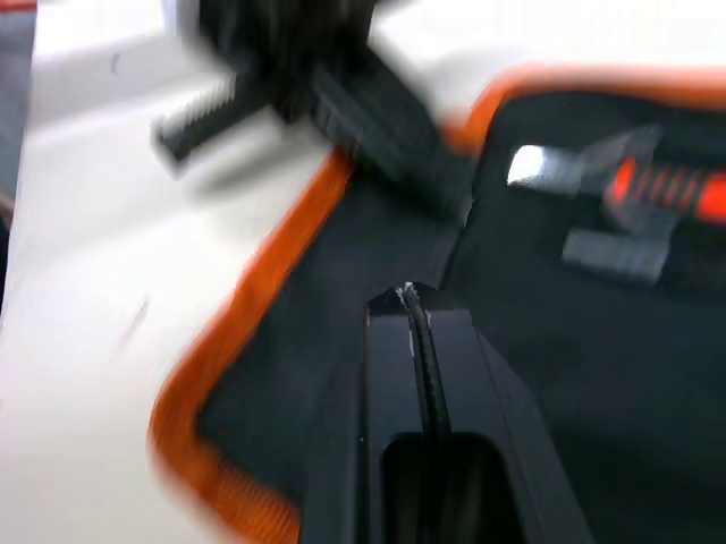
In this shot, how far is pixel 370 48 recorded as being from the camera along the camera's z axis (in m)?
0.15

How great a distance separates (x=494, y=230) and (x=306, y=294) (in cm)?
6.5

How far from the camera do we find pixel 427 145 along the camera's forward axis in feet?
0.46

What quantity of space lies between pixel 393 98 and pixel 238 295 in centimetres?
8.0

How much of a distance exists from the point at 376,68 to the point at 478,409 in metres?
0.12

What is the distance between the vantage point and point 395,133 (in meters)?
0.14

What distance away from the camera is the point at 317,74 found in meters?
0.14

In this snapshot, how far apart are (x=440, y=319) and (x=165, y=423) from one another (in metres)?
0.08

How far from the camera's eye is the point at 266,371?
118 mm

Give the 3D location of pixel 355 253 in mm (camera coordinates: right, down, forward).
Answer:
(-3, -5, 137)

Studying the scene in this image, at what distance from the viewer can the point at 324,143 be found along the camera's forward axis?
15.1 centimetres

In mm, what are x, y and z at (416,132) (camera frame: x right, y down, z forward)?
(17, -44, 142)

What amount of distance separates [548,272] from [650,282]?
0.094 feet

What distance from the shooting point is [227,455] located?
108 mm

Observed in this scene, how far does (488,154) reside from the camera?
155 mm

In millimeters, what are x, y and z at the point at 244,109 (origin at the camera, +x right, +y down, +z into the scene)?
(-38, -51, 140)

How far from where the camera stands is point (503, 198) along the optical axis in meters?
0.15

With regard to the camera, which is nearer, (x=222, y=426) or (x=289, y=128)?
(x=222, y=426)

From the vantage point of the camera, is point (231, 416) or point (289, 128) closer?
point (231, 416)

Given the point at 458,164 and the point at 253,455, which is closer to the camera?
the point at 253,455

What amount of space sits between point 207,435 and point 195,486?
0.038ft
